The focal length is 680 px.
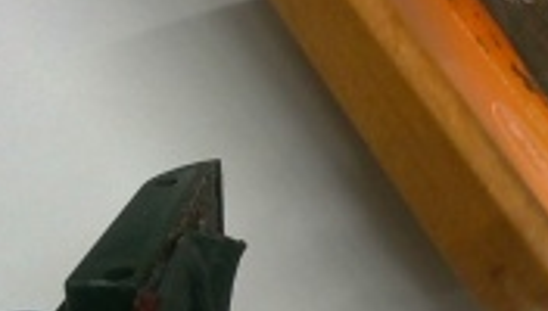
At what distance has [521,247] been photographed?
0.383ft

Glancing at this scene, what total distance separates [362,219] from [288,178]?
2.4 cm

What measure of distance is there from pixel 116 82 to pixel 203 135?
33 mm

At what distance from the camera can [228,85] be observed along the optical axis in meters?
0.21

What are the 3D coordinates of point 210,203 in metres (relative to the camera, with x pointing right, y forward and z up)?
(-0.009, 0.101, -0.007)

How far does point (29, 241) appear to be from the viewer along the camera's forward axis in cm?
16.9

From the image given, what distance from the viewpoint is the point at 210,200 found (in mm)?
101

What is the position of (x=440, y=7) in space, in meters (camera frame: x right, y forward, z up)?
(0.046, 0.183, 0.040)

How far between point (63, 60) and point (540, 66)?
0.14 m

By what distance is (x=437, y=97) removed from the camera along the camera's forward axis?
142 millimetres

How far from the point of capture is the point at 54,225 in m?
0.17

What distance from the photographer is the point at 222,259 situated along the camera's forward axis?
0.10 meters

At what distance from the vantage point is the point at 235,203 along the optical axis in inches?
7.25

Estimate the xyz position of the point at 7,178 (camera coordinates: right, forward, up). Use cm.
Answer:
(-6.7, 18.1, -0.6)

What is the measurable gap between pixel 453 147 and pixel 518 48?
2.55 inches

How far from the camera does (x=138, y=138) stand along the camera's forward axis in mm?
196
